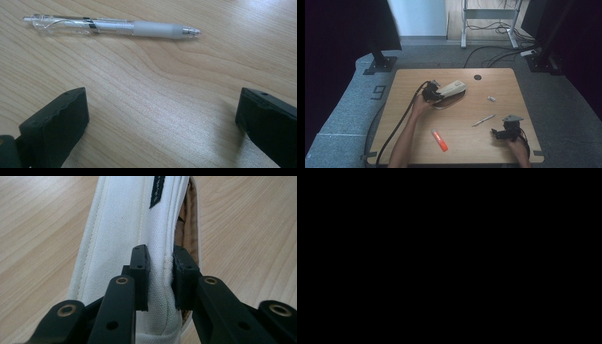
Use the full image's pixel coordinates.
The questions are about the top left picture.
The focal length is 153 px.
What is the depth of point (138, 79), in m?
0.110
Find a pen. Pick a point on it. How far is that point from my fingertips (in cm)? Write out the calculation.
Where the fingertips would meet: at (160, 92), depth ≈ 11.2 cm
Pen: at (112, 27), depth ≈ 12.3 cm
Forward = object depth - fingertip depth = 12.3 - 11.2 = 1.1 cm
Right of the fingertips ≈ -3.8 cm
Down from the fingertips ≈ -5.3 cm
Total distance = sqrt(forward^2 + right^2 + down^2) = sqrt(1.1^2 + (-3.8)^2 + (-5.3)^2) = 6.6 cm
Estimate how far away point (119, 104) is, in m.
0.102
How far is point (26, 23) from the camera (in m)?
0.130
